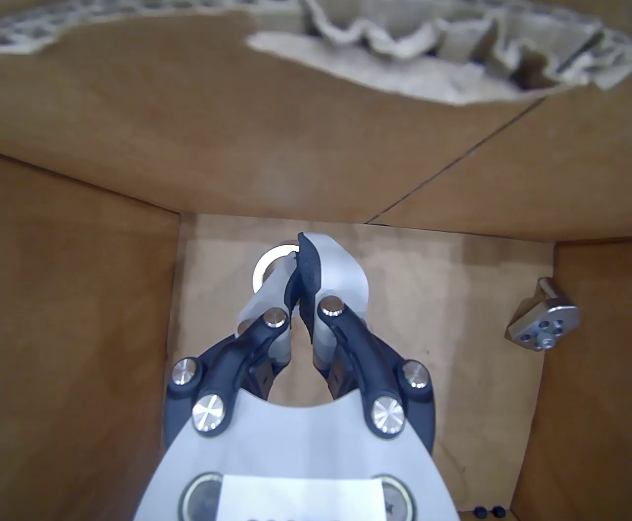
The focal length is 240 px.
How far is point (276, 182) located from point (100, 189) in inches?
3.45

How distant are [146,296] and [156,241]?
1.39 inches

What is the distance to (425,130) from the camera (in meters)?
0.047

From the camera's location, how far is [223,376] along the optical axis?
0.220 feet

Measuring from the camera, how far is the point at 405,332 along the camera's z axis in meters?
0.167

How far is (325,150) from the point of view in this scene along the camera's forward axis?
61mm

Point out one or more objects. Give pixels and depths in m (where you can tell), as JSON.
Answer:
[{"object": "small metal bracket", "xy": [543, 320], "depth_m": 0.141}, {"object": "flat silver ring", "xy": [261, 271]}]

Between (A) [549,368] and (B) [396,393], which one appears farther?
(A) [549,368]

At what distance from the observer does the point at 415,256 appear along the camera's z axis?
16.8cm

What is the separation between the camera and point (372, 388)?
0.207ft

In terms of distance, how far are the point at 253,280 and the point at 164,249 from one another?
6.5 centimetres

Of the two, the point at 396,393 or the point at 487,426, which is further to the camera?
the point at 487,426

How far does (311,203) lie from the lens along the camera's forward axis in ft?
0.393

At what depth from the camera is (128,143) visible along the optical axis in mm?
64

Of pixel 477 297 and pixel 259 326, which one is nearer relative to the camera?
pixel 259 326

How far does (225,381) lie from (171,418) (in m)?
0.016

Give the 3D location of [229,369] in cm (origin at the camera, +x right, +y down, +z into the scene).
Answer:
(-2.2, 3.5, 6.9)

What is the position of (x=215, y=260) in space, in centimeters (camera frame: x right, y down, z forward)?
(-6.7, 0.7, 17.7)
